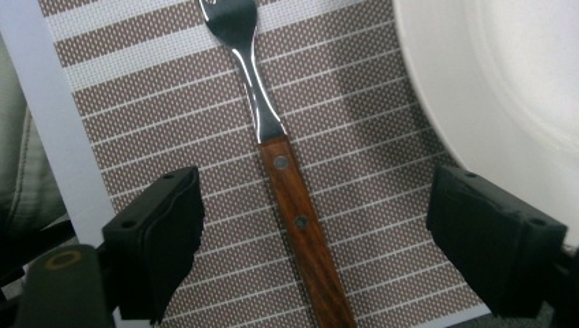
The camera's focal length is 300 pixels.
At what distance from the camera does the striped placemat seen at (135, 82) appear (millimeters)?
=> Around 133 mm.
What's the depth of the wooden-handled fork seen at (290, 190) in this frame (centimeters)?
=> Around 12.8 cm.
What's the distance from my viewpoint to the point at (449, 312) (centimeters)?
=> Around 14.7 cm.
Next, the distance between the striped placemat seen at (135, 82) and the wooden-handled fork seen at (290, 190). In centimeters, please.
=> Around 8.5 cm.
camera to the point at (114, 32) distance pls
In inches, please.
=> Around 5.1 in.
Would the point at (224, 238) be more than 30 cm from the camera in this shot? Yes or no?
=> No.
